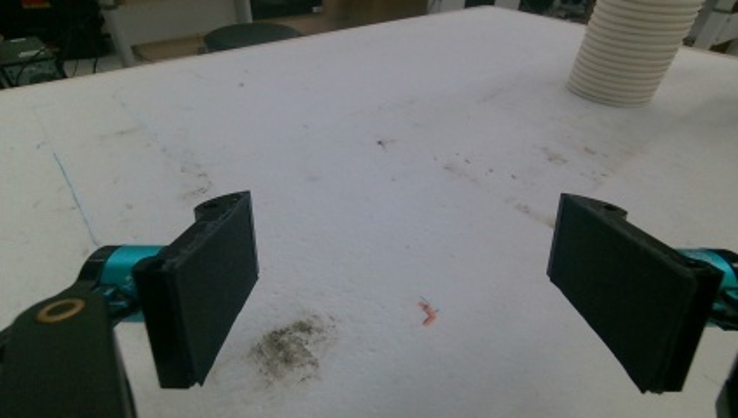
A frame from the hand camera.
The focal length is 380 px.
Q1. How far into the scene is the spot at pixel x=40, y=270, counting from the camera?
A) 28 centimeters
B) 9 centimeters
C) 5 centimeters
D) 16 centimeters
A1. D) 16 centimeters

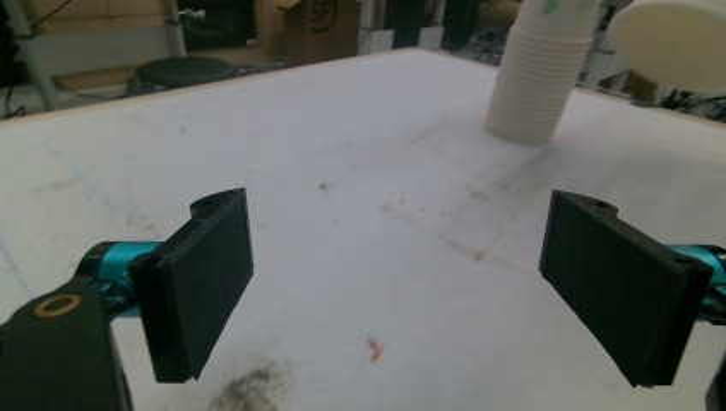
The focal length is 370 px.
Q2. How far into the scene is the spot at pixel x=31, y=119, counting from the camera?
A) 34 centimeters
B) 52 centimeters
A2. A) 34 centimeters

